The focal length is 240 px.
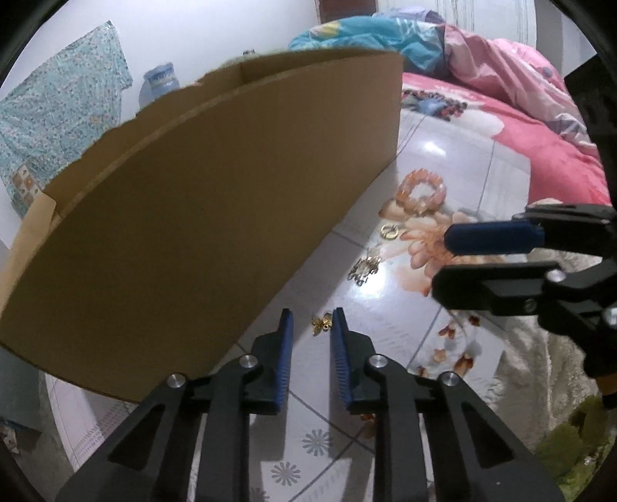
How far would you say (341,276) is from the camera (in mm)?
147

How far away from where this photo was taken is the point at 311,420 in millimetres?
99

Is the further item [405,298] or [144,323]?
[405,298]

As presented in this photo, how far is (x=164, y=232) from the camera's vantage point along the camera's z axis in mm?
62

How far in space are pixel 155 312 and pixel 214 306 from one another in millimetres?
31

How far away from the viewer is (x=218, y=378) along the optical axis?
6.8 centimetres

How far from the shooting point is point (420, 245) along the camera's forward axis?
0.502ft

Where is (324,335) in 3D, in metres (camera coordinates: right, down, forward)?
(0.008, 0.042, 0.126)

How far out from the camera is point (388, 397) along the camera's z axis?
60 mm

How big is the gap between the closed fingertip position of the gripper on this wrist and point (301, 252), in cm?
4.3

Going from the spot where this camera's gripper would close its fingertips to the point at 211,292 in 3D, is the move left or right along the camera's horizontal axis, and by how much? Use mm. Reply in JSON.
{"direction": "left", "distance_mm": 41}

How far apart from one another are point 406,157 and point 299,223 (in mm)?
167

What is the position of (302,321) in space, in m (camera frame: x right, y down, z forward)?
(-0.004, 0.035, 0.132)

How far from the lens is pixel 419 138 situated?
0.745 ft

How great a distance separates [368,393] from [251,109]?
0.101m

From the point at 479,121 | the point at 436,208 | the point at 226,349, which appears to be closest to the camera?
the point at 226,349

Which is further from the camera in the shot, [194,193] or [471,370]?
[471,370]

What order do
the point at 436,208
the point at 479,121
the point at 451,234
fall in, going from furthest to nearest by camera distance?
the point at 479,121 > the point at 436,208 > the point at 451,234

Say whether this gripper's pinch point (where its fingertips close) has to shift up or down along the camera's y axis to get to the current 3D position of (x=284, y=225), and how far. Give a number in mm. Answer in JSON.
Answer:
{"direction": "up", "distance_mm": 52}

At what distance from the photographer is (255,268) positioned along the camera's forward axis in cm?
11.3

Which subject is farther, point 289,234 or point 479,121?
point 479,121

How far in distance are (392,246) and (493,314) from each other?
0.099 meters

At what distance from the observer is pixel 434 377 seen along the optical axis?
4.00 inches

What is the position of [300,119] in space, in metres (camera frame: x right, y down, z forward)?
(-0.004, -0.059, 0.087)

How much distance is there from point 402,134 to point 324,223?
17.9 centimetres

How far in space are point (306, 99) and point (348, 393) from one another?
113 mm

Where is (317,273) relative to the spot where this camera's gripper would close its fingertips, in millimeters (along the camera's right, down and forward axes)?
(6, -26, 20)
